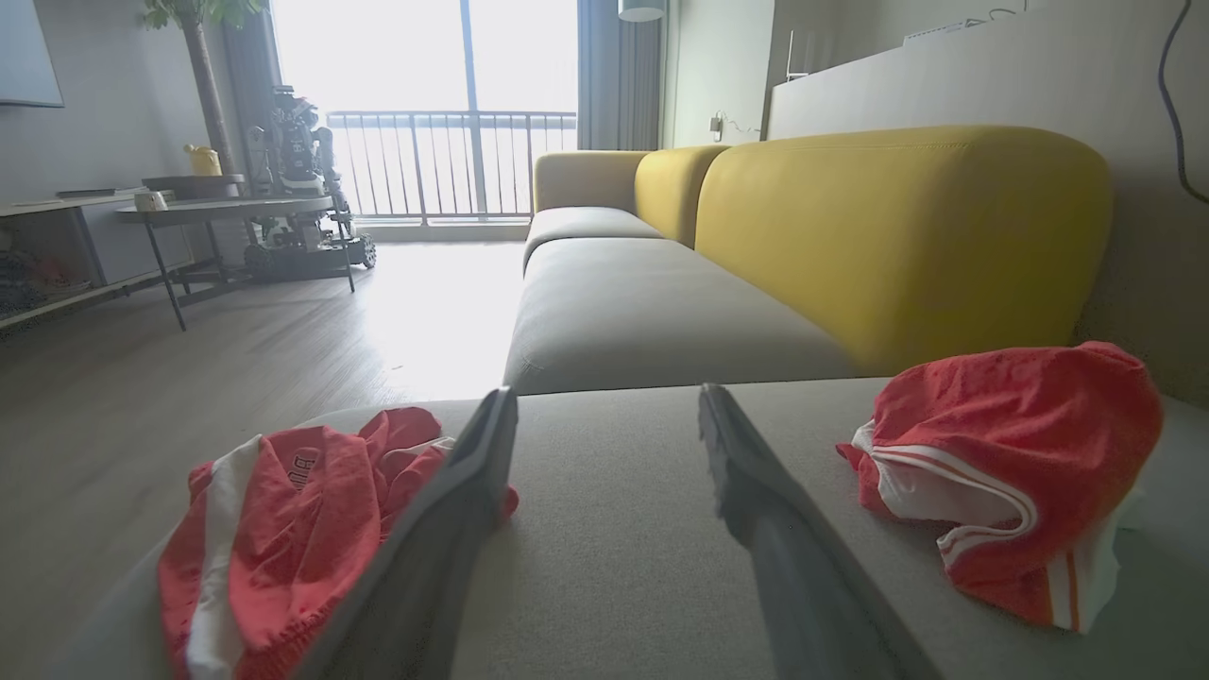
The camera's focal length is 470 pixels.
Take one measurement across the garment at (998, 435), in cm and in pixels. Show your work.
True size ≈ 15.1 cm
Edge pixels: (955, 586), (1024, 348)
Size in the image = √((1024 − 955)² + (586 − 348)²) = 248 px
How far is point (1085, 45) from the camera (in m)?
0.668
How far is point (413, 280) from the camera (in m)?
2.469
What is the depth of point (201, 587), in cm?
27.5
